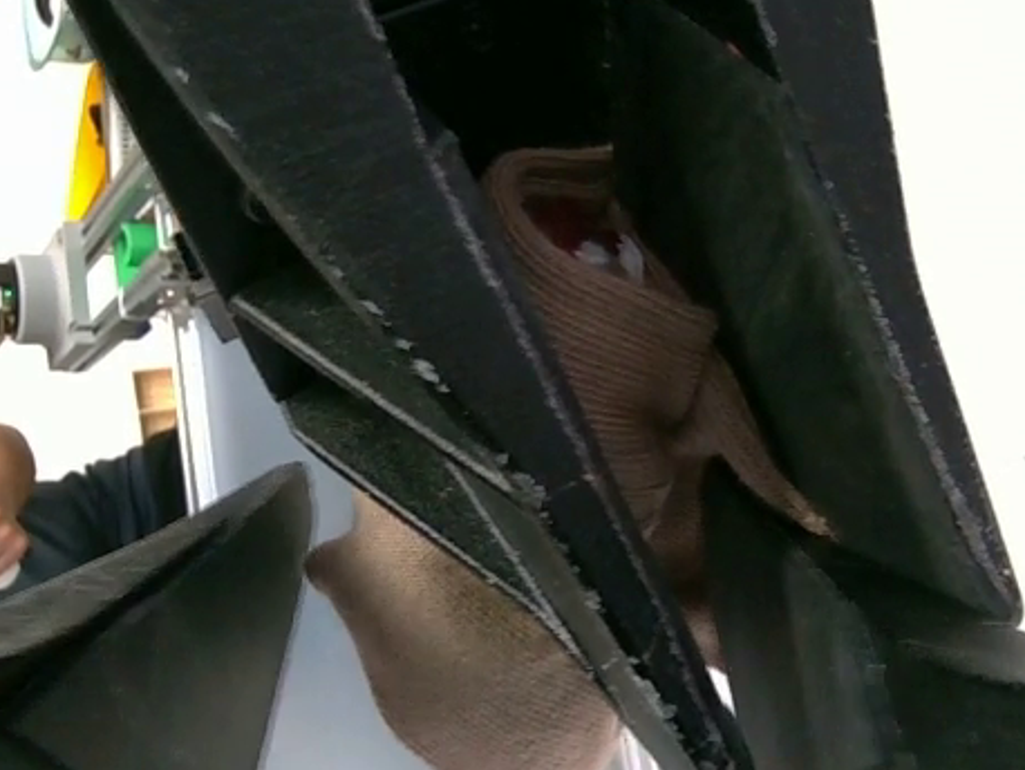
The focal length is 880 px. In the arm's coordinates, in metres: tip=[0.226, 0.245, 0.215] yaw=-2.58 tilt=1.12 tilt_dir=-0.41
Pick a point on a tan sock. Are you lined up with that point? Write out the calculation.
Tan sock: pixel (480, 688)
Where the gripper would land if lowered vertically: (503, 485)
Offset right in the image ≈ 0.020 m, after correcting for the viewing angle (in raw pixels, the point is left of the landing spot)
Offset up in the image ≈ -0.023 m
Image right, in the arm's axes = (cos(yaw), sin(yaw)) = (cos(-2.58), sin(-2.58)) = (-0.846, -0.533)
Image up, in the arm's axes = (-sin(yaw), cos(yaw)) = (0.533, -0.846)
Move = offset right * image right + offset up * image up = 0.020 * (-0.846, -0.533) + (-0.023) * (0.533, -0.846) = (-0.029, 0.009) m
Target = tip + move = (0.226, 0.245) + (-0.029, 0.009) = (0.197, 0.254) m
Length of the move = sqrt((-0.029)^2 + 0.009^2) = 0.030 m
Lined up (within 0.02 m)? 0.030 >= 0.02, so no
